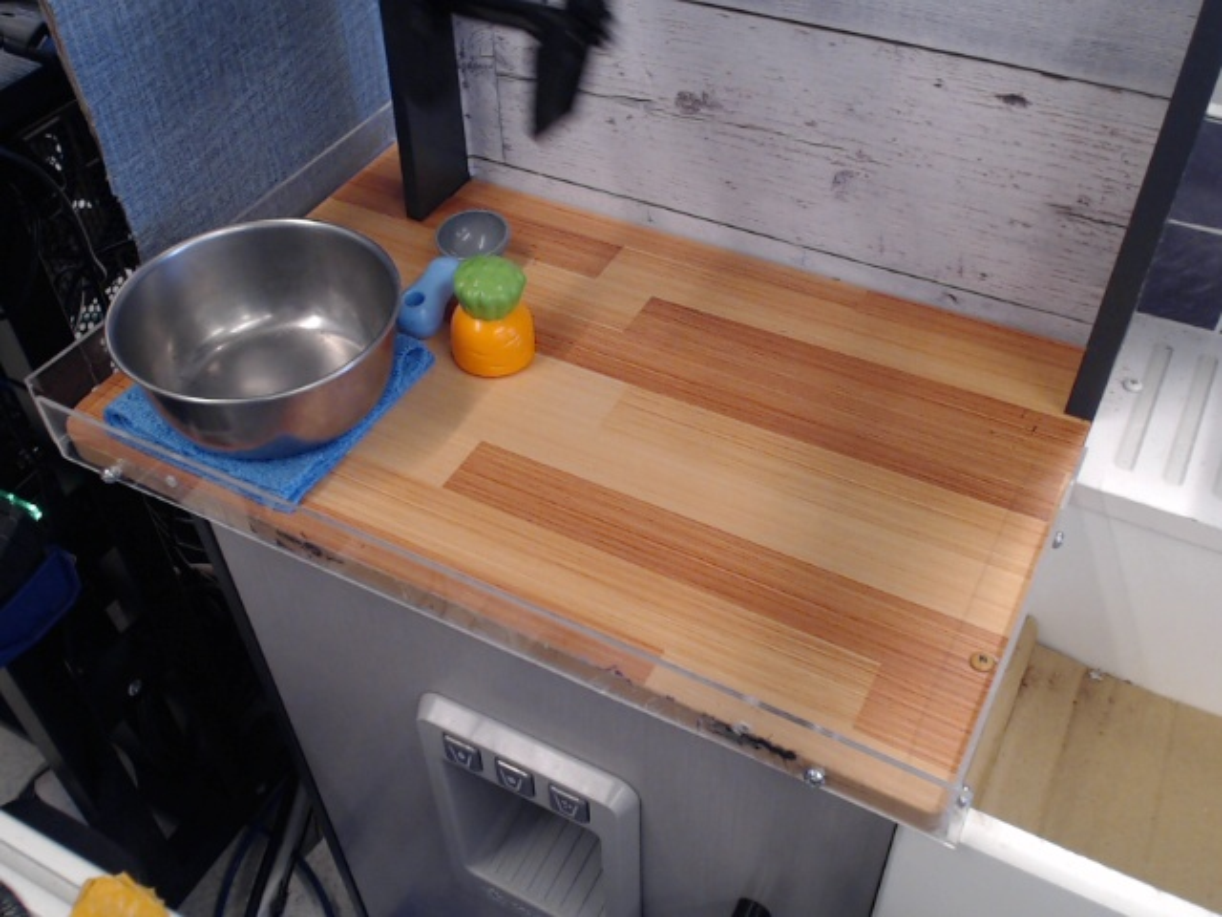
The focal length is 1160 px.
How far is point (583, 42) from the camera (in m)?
0.421
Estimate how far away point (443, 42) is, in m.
0.463
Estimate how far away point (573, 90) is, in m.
0.450
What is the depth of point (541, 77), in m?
0.426
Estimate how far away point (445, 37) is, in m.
0.463
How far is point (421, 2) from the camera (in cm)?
44.0
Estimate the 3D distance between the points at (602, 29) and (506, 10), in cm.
3.9
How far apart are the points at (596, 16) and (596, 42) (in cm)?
0.9
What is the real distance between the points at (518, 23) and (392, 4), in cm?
5.0
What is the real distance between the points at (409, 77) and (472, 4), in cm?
4.0
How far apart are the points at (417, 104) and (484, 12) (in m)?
0.048
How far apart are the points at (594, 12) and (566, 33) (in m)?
0.013
